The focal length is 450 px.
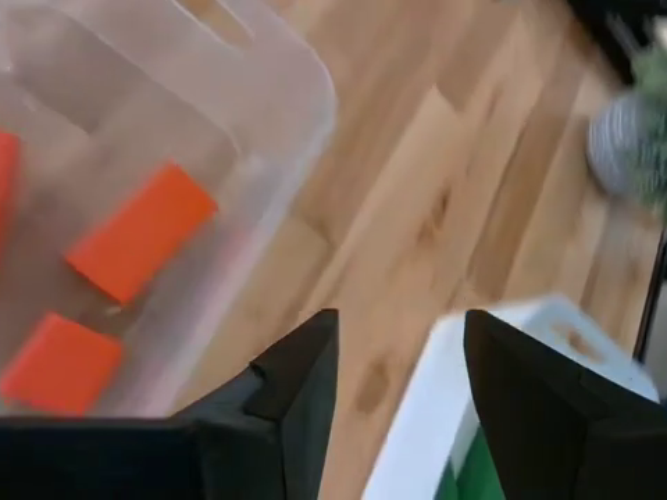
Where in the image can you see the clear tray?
[268,84]

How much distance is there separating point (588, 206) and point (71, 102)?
0.391 m

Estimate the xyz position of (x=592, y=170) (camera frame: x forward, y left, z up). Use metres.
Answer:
(0.396, -0.239, 0.074)

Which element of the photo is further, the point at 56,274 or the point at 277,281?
the point at 277,281

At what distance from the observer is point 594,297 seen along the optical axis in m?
0.379

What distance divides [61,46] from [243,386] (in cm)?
20.9

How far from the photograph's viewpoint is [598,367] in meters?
0.282

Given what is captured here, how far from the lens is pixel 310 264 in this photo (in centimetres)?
25.5

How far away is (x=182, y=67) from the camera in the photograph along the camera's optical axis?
233mm

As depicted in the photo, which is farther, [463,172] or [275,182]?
[463,172]

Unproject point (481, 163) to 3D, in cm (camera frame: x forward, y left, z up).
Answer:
(32.9, -11.1, 6.5)

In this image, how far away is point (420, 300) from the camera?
0.947ft

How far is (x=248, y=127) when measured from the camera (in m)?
0.246

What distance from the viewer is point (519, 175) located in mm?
348

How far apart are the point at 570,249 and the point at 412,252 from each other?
172 millimetres

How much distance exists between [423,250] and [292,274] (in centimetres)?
9.4

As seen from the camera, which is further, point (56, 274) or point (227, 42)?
point (227, 42)

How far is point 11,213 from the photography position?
0.638 ft
